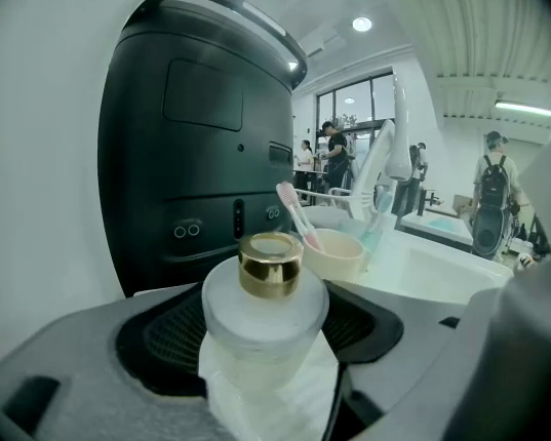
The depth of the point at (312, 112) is 557.7 cm.
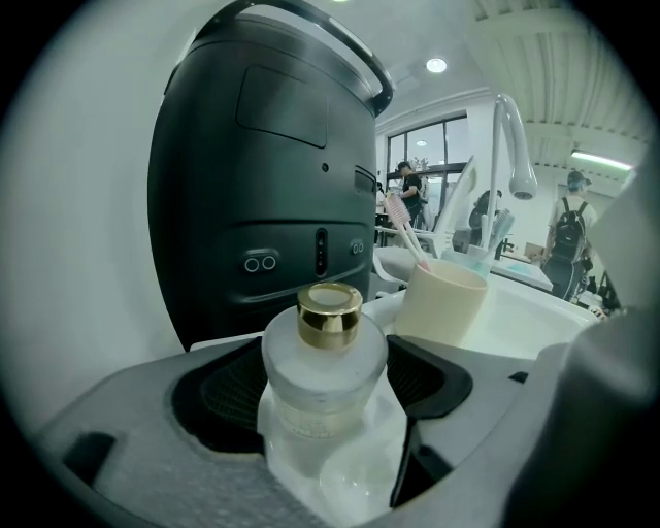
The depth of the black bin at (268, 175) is 19.4 cm.
